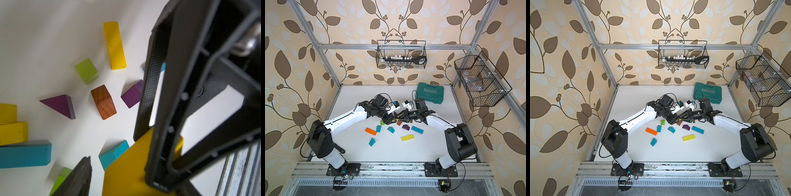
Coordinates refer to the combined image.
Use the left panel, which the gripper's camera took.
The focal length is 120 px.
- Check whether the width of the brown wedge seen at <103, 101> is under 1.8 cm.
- No
